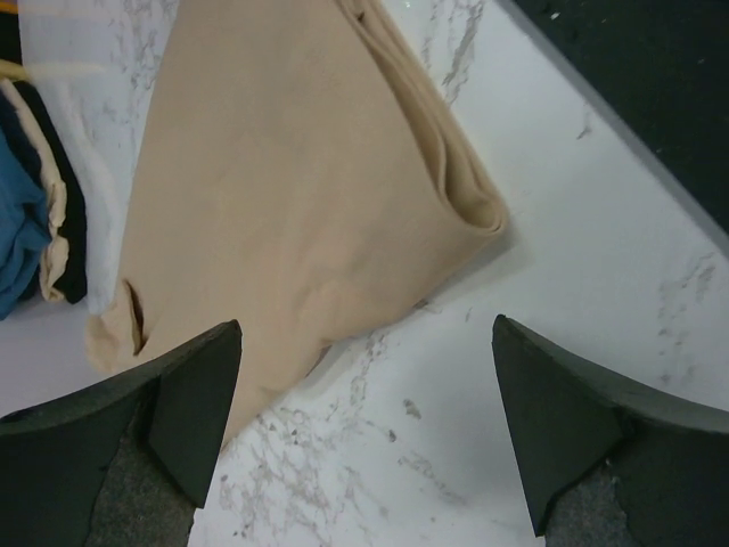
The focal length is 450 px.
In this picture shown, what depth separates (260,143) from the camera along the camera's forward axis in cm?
24.9

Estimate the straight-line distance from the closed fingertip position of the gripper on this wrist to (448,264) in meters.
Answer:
0.043

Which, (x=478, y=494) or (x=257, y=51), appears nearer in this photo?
(x=478, y=494)

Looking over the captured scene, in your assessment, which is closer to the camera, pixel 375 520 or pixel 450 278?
pixel 450 278

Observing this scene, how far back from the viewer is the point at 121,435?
0.079 metres

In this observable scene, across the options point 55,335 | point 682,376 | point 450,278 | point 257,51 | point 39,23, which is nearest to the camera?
point 682,376

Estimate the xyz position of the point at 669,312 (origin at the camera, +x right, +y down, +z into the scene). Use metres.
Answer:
(0.084, 0.011, 0.125)

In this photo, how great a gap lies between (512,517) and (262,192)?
0.675ft

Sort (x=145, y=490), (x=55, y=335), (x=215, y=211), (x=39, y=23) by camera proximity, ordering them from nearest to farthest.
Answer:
(x=145, y=490) → (x=215, y=211) → (x=39, y=23) → (x=55, y=335)

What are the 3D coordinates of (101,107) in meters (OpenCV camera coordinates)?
(-0.263, -0.164, 0.431)

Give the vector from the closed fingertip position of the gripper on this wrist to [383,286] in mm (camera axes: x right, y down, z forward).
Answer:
(7, -13, 56)

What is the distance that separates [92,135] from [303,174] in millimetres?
373

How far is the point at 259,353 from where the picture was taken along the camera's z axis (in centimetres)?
29.6

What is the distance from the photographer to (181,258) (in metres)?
0.352

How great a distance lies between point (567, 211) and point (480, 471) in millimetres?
116

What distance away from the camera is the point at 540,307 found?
153 mm

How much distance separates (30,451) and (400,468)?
19.6 centimetres

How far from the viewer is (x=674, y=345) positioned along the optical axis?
0.413 feet

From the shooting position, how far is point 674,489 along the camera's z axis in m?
0.061

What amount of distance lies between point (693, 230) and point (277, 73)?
194 mm

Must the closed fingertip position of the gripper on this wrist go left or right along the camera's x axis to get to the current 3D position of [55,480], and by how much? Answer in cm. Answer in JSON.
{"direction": "left", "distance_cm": 4.3}

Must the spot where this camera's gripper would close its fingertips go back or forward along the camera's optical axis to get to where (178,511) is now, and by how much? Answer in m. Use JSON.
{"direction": "back", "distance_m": 0.048}

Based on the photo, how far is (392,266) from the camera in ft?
0.648

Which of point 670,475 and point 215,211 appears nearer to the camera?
point 670,475

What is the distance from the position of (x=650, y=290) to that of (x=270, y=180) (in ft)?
0.633

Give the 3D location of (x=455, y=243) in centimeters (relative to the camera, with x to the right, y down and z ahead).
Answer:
(3.0, -1.1, 15.8)

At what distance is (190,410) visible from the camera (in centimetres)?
10.8
